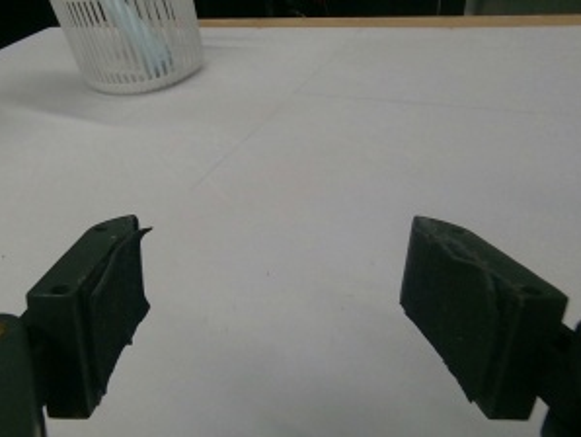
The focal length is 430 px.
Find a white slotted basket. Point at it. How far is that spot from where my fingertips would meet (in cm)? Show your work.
Where the fingertips would meet: at (272, 258), depth ≈ 11.2 cm
White slotted basket: at (135, 41), depth ≈ 34.8 cm
Forward = object depth - fingertip depth = 34.8 - 11.2 = 23.6 cm
Right of the fingertips ≈ -9.4 cm
Down from the fingertips ≈ -16.5 cm
Distance = √(forward² + right² + down²) = √(23.6² + (-9.4)² + (-16.5)²) = 30.3 cm
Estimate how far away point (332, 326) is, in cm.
16.6
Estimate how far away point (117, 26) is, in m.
0.338
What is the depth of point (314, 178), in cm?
24.0
